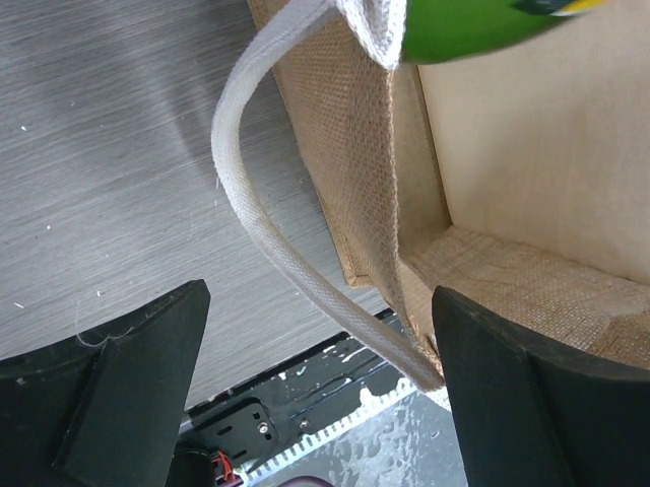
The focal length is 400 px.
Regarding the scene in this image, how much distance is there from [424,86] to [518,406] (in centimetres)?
33.4

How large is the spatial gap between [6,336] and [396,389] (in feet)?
1.316

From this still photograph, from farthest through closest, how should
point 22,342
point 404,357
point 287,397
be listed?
point 287,397 > point 22,342 > point 404,357

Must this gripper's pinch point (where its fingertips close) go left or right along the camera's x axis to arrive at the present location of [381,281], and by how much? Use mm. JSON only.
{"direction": "right", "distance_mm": 22}

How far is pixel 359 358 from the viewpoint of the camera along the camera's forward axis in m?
0.456

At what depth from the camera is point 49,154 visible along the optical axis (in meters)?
0.287

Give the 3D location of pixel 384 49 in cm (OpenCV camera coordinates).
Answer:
(1.4, -4.6, 9.2)

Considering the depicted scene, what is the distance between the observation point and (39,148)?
0.930 ft

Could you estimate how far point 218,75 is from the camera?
0.309m

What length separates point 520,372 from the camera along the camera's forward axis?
0.274ft

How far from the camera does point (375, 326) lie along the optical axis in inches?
7.45

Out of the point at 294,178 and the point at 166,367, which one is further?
the point at 294,178

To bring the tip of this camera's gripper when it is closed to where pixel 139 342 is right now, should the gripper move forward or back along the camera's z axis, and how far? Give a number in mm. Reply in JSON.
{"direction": "back", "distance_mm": 55}

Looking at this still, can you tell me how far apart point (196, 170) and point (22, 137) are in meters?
0.120

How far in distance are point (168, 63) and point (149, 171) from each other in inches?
3.28

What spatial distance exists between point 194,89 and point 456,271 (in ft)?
0.867

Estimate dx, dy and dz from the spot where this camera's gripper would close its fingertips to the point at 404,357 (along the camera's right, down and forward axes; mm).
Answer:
(36, 31, 18)

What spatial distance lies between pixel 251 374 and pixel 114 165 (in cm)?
24.0

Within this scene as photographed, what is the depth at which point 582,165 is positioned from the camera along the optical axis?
283mm

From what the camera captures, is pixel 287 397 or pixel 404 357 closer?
pixel 404 357

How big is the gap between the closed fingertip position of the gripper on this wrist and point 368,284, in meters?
0.274

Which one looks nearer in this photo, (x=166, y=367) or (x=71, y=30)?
(x=166, y=367)

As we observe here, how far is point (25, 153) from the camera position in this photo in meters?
0.282

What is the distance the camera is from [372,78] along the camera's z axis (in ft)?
0.333

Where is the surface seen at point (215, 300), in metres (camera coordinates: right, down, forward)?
(-0.103, 0.052, 0.371)

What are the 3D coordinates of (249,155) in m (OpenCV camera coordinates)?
(-0.065, -0.076, 0.338)

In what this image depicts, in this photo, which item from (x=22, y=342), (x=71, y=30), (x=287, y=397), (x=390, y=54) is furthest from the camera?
(x=287, y=397)
